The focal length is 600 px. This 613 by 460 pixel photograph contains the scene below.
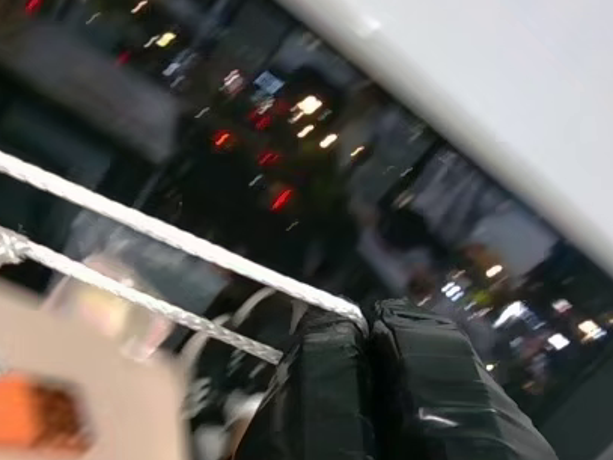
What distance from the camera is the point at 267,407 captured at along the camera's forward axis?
0.07 m

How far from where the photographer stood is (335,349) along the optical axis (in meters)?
0.08

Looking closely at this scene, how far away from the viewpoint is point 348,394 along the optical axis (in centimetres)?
6.6

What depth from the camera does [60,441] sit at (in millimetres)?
486

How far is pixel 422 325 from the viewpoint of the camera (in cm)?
8.0

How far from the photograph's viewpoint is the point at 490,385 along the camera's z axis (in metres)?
0.07

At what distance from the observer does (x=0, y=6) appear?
2.908 ft

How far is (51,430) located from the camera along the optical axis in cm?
49.0

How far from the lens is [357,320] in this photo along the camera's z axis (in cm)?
8.8
